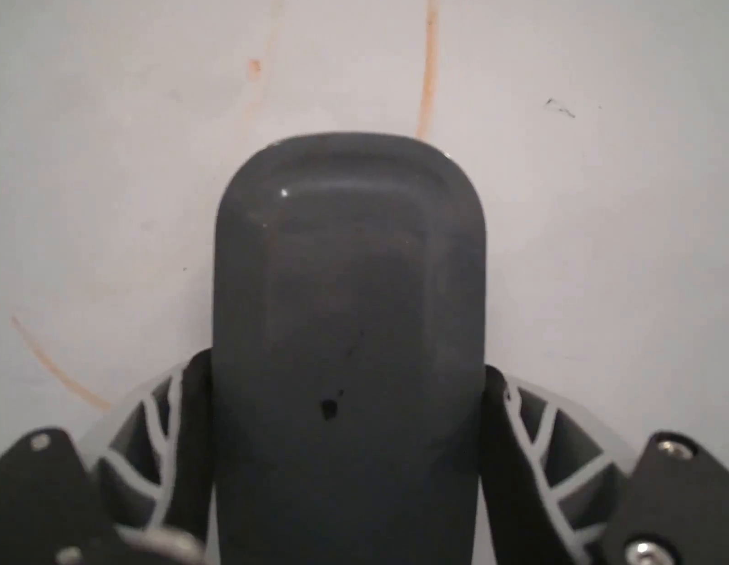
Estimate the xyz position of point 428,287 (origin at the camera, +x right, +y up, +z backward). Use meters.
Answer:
(0.013, -0.001, -0.090)

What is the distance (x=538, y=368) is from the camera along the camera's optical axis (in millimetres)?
124

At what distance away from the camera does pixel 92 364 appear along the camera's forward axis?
0.114 metres

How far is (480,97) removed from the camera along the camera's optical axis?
0.114m

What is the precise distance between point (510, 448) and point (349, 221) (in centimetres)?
5.4

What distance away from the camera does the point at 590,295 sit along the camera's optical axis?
12.2 cm

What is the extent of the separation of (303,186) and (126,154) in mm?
56

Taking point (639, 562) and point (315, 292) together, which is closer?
point (639, 562)

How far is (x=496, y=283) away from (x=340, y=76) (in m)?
0.069

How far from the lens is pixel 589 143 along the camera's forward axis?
0.385ft

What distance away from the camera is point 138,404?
0.083m

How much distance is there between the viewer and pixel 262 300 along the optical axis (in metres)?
0.090

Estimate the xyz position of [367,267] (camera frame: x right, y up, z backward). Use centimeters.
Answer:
(0.1, 0.3, -8.9)

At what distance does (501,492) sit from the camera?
0.085 metres

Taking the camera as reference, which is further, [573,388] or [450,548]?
[573,388]

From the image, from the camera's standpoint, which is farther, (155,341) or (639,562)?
(155,341)

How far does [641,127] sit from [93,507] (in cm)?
15.2

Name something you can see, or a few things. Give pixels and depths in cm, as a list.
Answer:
- fainter orange curve (58,371): 11.4 cm
